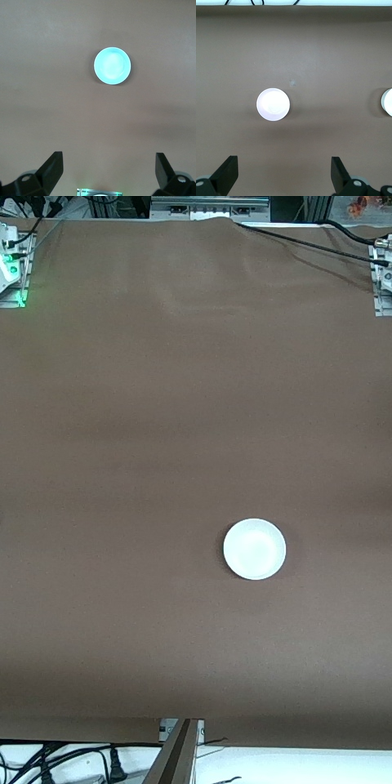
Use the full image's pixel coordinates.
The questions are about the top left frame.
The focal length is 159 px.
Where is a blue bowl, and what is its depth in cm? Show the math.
Location: (112, 65)
Edges: (106, 83), (118, 48)
Apparent span = √((118 − 106)² + (83 − 48)²) = 37 px
Real span ≈ 12.2 cm
Distance from the camera = focal length × real span / apparent span = 159 × 12.2 / 37 = 52.4 cm
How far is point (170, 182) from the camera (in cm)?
10.4
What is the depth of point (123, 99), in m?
0.587
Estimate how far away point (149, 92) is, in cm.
58.6
